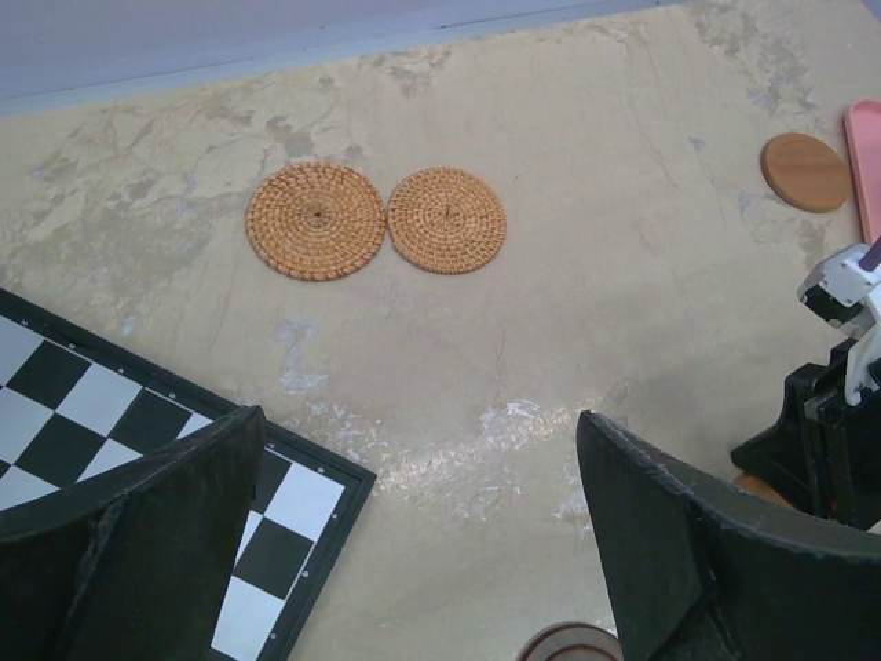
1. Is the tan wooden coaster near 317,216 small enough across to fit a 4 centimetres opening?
No
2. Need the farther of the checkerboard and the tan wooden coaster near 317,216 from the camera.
The tan wooden coaster
